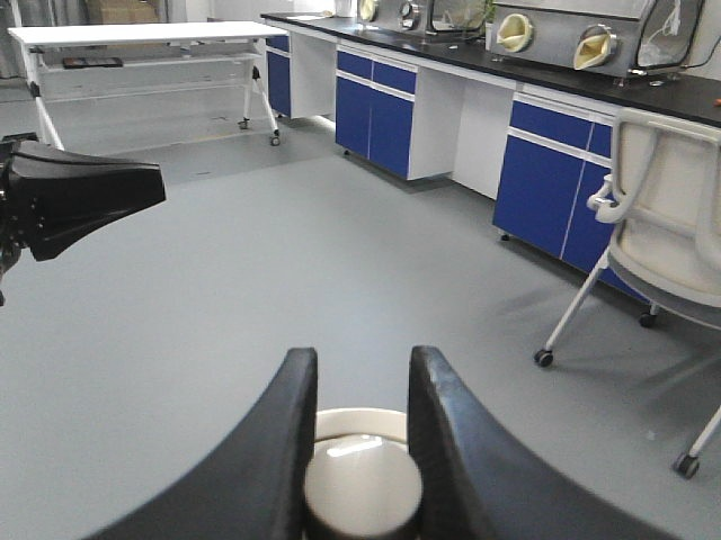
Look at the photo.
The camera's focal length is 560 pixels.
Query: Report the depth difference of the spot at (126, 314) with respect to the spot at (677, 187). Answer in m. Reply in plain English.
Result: Subtracting the depth of the spot at (677, 187) from that of the spot at (126, 314) gives 0.69 m.
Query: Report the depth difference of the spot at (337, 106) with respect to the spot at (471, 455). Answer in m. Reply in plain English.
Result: Subtracting the depth of the spot at (471, 455) from that of the spot at (337, 106) gives 3.42 m.
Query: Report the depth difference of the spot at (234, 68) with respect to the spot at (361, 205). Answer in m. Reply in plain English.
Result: Subtracting the depth of the spot at (361, 205) from that of the spot at (234, 68) gives 0.77 m.
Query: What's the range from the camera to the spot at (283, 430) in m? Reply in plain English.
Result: The range from the camera to the spot at (283, 430) is 0.09 m.
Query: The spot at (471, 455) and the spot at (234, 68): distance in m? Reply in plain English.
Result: The 3D distance between the spot at (471, 455) and the spot at (234, 68) comes to 3.95 m.
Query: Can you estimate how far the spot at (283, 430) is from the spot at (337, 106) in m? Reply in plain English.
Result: The spot at (337, 106) and the spot at (283, 430) sit about 3.54 m from each other.
